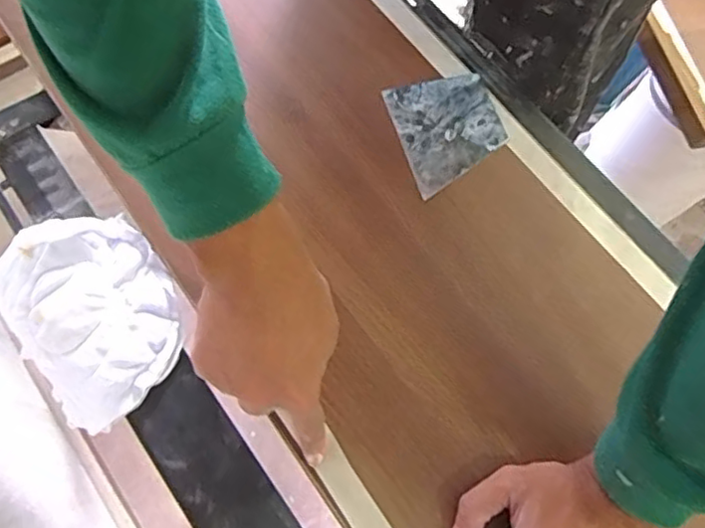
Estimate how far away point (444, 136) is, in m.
0.569
